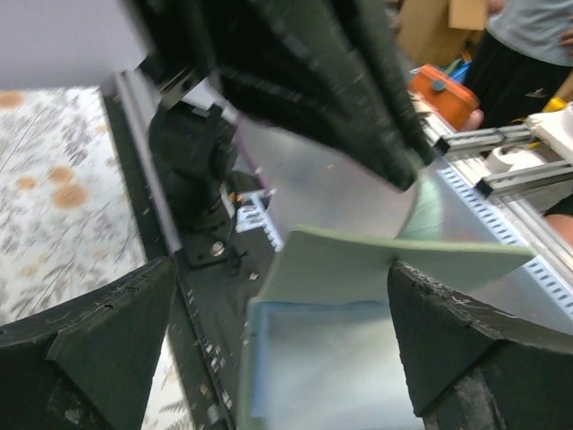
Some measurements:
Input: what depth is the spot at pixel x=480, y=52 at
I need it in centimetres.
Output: 145.8 centimetres.
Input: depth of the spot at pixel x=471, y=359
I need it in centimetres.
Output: 8.2 centimetres.
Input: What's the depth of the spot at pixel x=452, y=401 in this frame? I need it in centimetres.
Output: 9.1 centimetres.
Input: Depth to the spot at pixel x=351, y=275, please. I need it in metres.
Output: 0.153 metres.
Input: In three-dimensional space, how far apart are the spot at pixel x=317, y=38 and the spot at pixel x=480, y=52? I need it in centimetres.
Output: 164.0 centimetres.
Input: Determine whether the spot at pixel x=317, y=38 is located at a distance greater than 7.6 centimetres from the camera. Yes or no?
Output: Yes.
